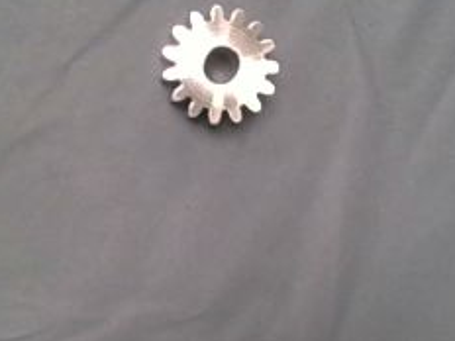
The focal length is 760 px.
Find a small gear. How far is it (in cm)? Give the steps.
Position in the image: (222, 69)
Opposite edges: (220, 6), (220, 120)
Apparent span = 120 - 6 = 114 px
True span ~ 4.9 cm
Depth = focal length * true span / apparent span = 760 * 4.9 / 114 = 32.7 cm
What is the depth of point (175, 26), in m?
0.346
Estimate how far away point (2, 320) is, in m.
0.355
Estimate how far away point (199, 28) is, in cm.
32.2
